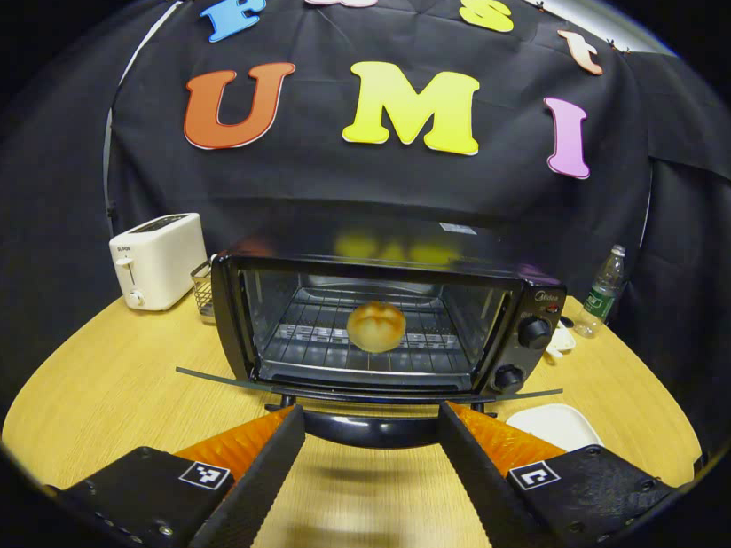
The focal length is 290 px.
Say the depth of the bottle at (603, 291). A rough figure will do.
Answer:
Depth: 38 centimeters.
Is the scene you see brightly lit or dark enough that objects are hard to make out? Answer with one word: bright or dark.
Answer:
Bright
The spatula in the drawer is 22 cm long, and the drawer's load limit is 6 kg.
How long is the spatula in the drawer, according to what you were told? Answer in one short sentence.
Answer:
The spatula is 22 cm long.
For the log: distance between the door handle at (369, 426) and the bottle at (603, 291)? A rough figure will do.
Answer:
It's about 50 centimeters.
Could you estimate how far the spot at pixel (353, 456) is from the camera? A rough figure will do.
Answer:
Close to 21 centimeters.
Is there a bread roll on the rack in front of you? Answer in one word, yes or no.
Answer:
Yes
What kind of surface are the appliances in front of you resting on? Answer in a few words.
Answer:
A light wooden table
